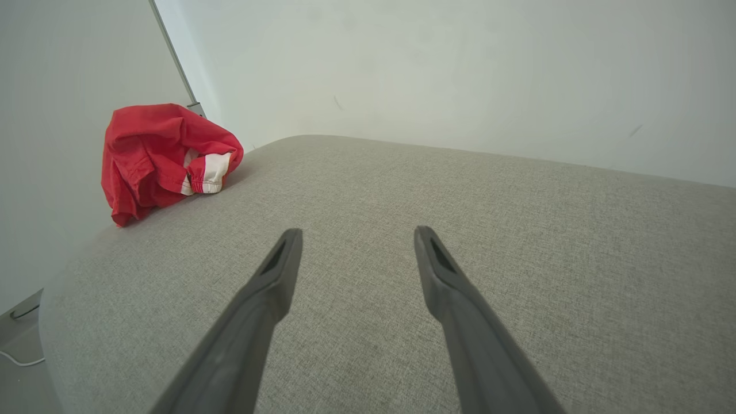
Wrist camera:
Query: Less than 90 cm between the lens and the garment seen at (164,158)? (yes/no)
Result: yes
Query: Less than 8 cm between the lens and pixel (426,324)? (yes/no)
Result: no
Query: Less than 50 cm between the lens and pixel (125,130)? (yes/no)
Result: yes
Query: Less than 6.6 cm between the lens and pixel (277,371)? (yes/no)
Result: no
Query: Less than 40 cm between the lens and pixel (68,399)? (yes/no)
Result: yes
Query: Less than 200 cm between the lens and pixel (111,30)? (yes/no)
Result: yes
